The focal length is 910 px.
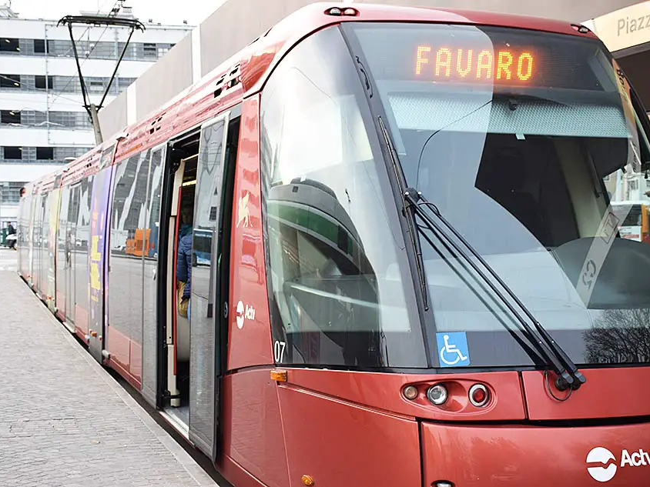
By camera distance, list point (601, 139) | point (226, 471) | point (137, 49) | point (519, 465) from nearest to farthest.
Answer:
point (519, 465) → point (601, 139) → point (226, 471) → point (137, 49)

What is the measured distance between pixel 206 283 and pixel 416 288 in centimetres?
234

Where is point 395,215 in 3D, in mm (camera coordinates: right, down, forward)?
(315, -127, 4081)

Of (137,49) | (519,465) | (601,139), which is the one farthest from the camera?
(137,49)

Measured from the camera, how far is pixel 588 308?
409cm

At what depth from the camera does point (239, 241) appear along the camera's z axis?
5313 millimetres

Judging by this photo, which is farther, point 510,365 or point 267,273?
point 267,273

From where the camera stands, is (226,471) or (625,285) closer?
(625,285)

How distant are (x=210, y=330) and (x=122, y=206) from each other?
4.57 m

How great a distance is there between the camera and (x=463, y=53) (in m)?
4.58

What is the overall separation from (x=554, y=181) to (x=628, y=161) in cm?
51

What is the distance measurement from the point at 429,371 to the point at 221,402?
2248 millimetres

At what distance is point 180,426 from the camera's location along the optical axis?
7.00 m

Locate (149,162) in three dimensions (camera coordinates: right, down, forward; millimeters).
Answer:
(-1603, -740, 8394)

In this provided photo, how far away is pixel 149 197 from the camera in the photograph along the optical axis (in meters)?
8.33

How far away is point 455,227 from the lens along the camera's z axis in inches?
163

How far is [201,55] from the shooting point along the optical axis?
65.3ft

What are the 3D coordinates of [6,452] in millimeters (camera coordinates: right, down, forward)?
(-2438, 1604, 7040)

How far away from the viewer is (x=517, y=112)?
14.7 feet

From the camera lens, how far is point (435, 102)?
4410 mm

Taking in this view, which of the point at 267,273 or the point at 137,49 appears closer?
the point at 267,273

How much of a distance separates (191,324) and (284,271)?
1.79m

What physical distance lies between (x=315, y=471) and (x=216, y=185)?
2.15 metres
